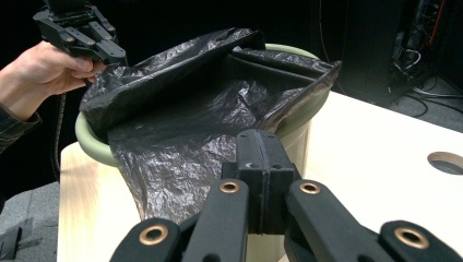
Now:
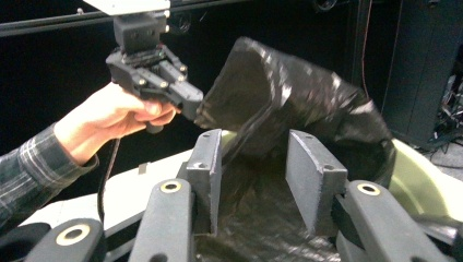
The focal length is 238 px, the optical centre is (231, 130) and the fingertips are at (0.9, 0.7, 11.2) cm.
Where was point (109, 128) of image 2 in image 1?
[47, 84]
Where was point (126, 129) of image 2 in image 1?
[64, 86]
